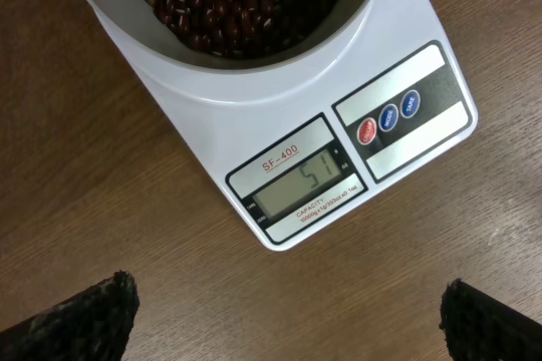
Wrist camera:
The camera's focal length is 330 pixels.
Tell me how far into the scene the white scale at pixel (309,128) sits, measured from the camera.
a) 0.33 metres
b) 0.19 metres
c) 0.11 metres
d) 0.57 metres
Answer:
b
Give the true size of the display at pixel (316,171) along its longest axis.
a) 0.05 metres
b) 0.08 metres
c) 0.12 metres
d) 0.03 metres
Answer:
a
